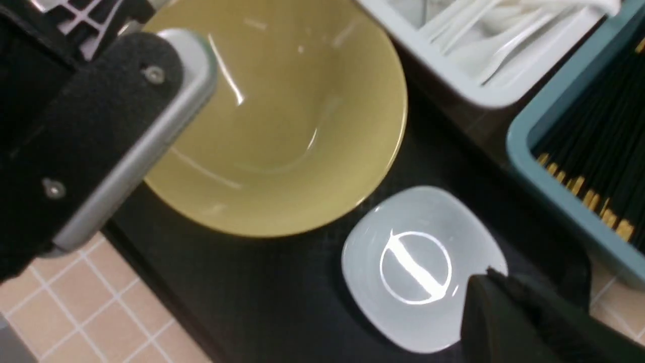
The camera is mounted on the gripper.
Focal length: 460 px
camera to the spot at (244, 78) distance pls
Roughly 17.1in from the viewpoint.
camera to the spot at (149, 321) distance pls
Roughly 16.0in from the viewpoint.
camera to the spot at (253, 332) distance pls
Roughly 15.8in from the viewpoint.
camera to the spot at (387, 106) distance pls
Roughly 14.6in from the viewpoint.
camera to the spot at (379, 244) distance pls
Roughly 16.1in from the viewpoint.
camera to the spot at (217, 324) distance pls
Roughly 15.9in from the viewpoint.
